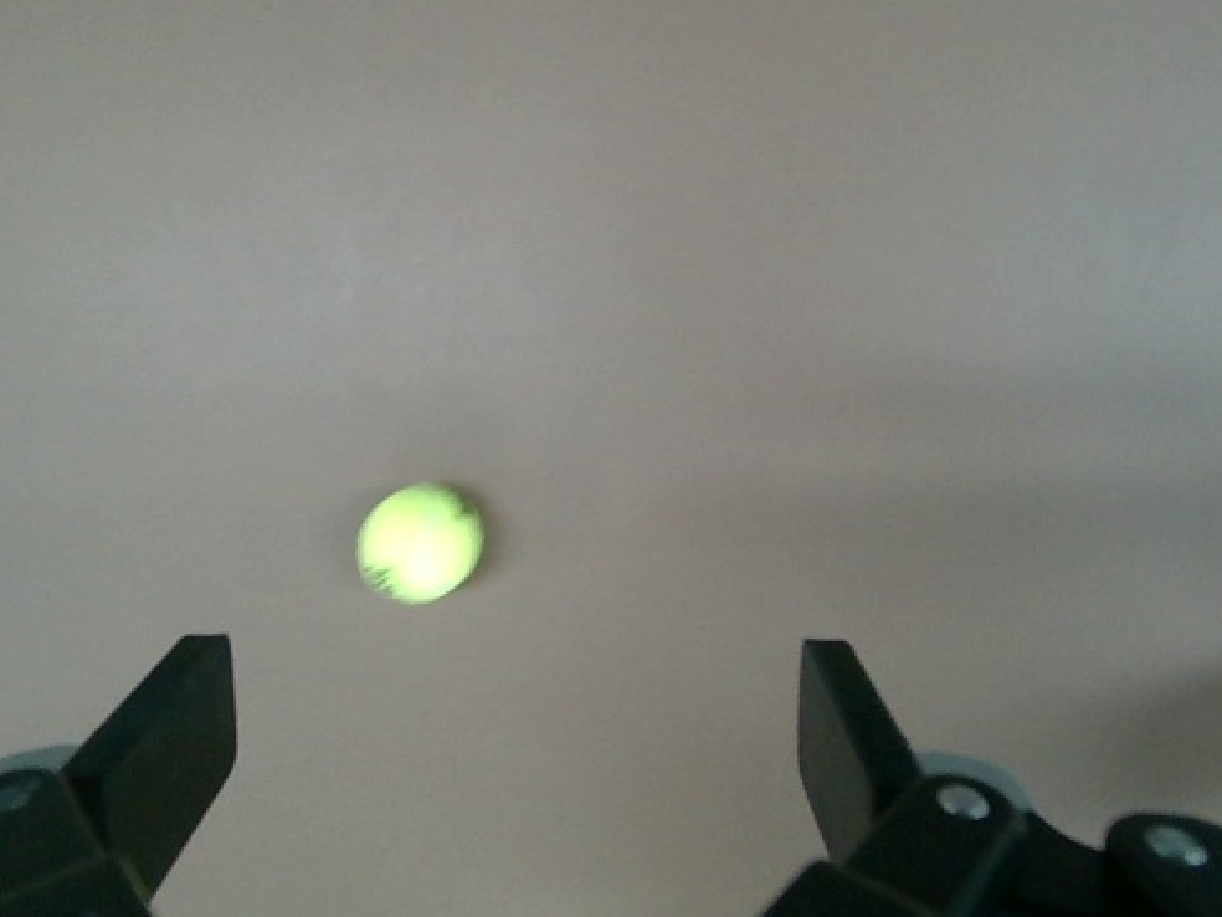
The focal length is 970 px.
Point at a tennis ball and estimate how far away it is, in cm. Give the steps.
Pixel: (423, 538)
Edge pixels: (375, 588), (463, 500)
Size in the image = sqrt((463 - 375)**2 + (588 - 500)**2) = 124 px
Actual size ~ 7.2 cm
Depth = focal length * actual size / size in the image = 970 * 7.2 / 124 = 56.3 cm
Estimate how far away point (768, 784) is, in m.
0.602
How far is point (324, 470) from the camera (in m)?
0.618
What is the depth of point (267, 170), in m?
0.618
